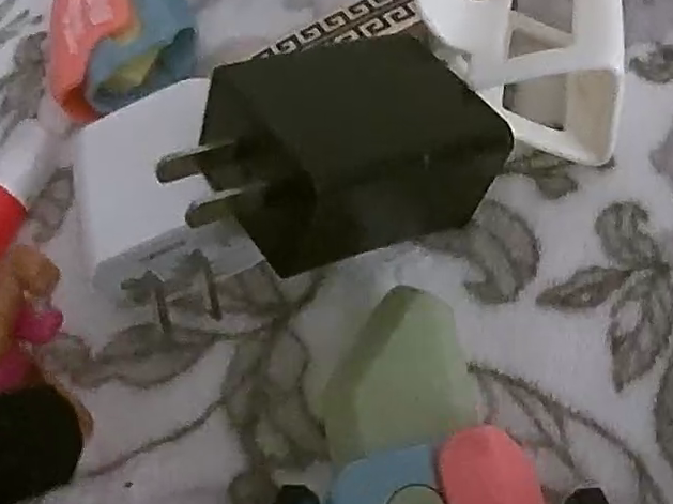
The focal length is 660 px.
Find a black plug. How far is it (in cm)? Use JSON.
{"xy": [335, 152], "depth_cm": 10.9}
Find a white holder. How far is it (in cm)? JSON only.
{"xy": [477, 31], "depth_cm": 14.1}
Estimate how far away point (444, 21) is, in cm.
13.8
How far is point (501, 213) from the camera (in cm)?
15.2
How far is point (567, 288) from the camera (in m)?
0.144
